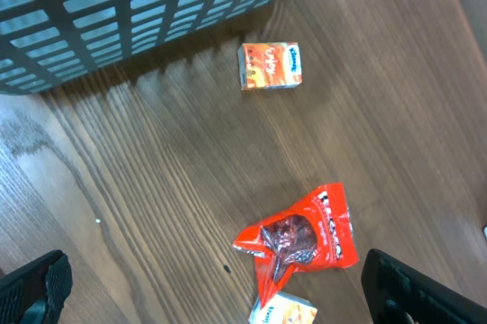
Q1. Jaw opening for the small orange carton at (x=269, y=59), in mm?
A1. Approximately 53 mm.

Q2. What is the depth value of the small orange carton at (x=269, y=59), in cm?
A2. Around 35.2 cm.

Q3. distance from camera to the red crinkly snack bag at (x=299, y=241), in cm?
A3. Estimated at 34.4 cm.

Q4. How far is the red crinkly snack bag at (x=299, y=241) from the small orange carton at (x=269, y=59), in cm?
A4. They're about 22.0 cm apart.

